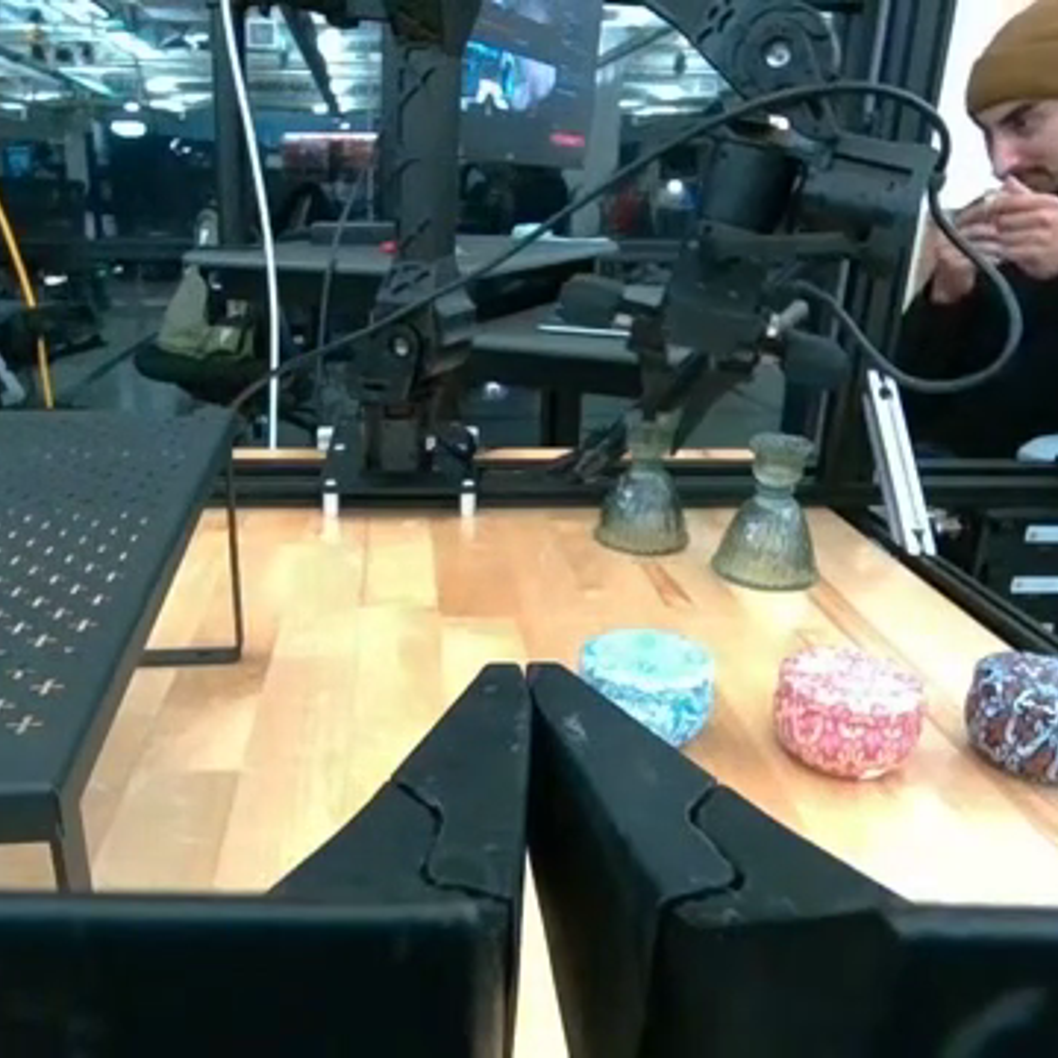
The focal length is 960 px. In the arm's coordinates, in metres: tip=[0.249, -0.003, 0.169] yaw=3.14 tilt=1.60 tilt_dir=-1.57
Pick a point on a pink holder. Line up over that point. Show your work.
Pink holder: pixel (847, 695)
Going straight down, the gripper lands at: (494, 1043)
Offset right in the image ≈ 0.177 m
Offset up in the image ≈ 0.276 m
Image right, in the arm's axes = (cos(yaw), sin(yaw)) = (cos(3.14), sin(3.14)) = (-1.000, 0.002)
Image up, in the arm's axes = (-sin(yaw), cos(yaw)) = (-0.002, -1.000)
Move = offset right × image right + offset up × image up = 0.177 × (-1.000, 0.002) + 0.276 × (-0.002, -1.000) = (-0.178, -0.276) m
Target = tip + move = (0.249, -0.003) + (-0.178, -0.276) = (0.071, -0.279) m
Length of the move = √((-0.178)² + (-0.276)²) = 0.328 m
Lined up before the move (within 0.02 m)? 0.328 ≥ 0.02, so no
